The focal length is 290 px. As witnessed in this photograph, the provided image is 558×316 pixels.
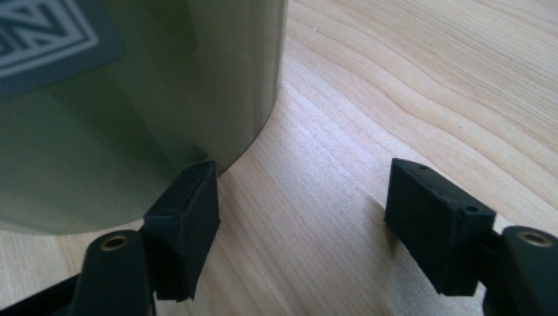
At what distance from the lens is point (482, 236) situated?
0.062 metres

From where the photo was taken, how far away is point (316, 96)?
0.452 ft

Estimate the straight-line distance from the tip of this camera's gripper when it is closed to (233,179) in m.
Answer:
0.028

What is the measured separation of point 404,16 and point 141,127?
0.542ft

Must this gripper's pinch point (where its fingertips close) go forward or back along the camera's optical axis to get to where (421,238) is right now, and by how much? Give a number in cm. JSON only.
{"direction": "back", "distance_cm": 3.9}

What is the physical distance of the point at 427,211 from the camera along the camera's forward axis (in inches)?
2.81

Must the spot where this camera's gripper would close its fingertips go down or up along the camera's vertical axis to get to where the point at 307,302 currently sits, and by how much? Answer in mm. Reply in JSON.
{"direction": "down", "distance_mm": 41}

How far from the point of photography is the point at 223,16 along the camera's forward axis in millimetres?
66

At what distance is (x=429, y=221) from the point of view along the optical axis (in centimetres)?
7.1

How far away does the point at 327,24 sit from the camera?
0.545ft

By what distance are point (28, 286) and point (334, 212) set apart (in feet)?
0.362

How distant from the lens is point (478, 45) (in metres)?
0.155

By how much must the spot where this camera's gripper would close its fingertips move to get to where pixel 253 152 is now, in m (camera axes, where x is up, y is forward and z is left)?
(0.009, 0.010, 0.020)

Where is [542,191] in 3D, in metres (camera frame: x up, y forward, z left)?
(-0.013, 0.111, -0.103)

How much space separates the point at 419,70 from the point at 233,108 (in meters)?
0.105

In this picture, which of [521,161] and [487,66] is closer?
[521,161]

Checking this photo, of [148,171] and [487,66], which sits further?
[487,66]

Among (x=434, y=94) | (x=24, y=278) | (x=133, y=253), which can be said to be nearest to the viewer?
(x=133, y=253)

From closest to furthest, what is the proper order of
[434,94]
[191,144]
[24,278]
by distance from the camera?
[191,144] → [24,278] → [434,94]

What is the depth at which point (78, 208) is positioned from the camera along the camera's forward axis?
8.9cm

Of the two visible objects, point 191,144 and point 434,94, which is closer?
point 191,144

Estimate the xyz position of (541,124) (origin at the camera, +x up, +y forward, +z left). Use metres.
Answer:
(0.015, 0.127, -0.118)

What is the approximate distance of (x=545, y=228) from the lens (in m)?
0.103

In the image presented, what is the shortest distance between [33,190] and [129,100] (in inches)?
1.51

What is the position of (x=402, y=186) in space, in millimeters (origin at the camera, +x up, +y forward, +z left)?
(-8, 82, -35)

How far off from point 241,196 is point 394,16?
0.142 meters

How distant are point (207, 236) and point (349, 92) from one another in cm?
9.7
